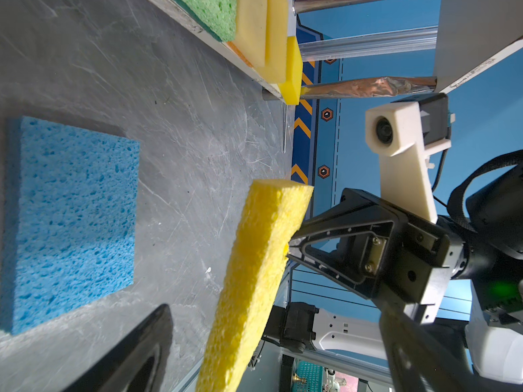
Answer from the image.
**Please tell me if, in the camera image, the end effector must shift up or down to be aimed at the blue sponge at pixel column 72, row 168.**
up

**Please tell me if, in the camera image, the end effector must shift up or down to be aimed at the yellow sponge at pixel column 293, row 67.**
up

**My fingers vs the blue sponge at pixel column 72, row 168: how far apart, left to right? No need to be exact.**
138 mm to the left

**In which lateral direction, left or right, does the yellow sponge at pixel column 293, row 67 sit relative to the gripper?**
right

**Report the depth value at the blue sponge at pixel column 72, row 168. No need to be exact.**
153 mm

